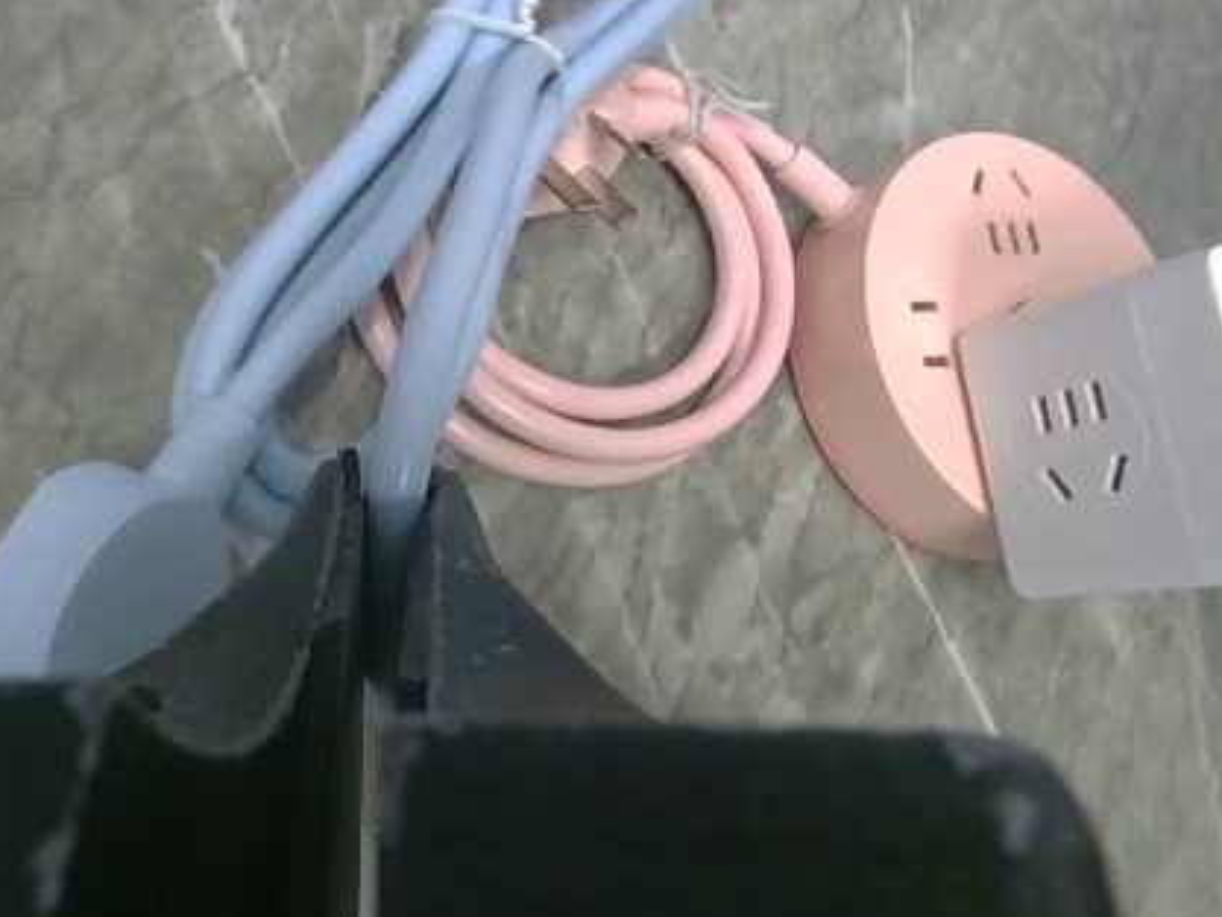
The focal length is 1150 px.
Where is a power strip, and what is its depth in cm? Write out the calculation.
Pixel: (1179, 420)
Endpoints: (1171, 263), (1199, 584)
Apparent size = sqrt((1199 - 1171)**2 + (584 - 263)**2) = 322 px
Physical size ~ 5.8 cm
Distance from the camera = focal length * physical size / apparent size = 1150 * 5.8 / 322 = 20.7 cm
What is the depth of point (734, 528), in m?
0.26
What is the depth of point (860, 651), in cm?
25.8
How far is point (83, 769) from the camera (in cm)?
3.7
